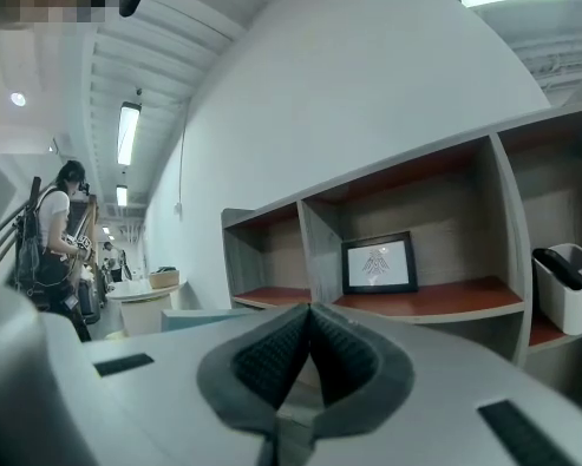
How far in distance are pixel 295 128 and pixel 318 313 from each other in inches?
21.44

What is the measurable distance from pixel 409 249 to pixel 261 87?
81.6 cm

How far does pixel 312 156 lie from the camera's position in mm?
458

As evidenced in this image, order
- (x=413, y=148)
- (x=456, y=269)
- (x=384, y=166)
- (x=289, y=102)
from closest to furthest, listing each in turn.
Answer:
1. (x=384, y=166)
2. (x=456, y=269)
3. (x=413, y=148)
4. (x=289, y=102)

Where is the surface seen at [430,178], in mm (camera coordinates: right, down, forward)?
(257, -97, 262)

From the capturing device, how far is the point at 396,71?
280mm

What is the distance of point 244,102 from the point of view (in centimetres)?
70.7

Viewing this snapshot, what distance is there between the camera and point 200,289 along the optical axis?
107.5cm

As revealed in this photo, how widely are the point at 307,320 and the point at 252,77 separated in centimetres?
101.2

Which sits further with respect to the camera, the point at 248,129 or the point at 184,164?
the point at 184,164

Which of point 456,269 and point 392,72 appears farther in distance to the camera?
point 392,72

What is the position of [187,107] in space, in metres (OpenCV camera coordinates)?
(-1.110, -1.254, 1.471)

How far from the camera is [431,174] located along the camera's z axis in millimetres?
243

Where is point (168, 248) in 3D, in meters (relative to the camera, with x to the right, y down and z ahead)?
(-1.253, 0.173, 1.667)

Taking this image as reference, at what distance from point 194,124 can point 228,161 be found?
33.51 inches

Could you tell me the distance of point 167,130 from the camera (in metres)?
1.809

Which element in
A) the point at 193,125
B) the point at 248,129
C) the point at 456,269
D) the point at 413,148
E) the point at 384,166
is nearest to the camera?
the point at 384,166

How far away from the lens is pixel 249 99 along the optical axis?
681 mm

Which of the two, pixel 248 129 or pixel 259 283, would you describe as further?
pixel 248 129

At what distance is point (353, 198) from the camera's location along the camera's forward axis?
360 millimetres

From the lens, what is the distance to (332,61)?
39.3cm

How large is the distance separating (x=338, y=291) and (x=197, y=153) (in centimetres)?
123.6

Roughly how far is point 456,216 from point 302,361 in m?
0.330
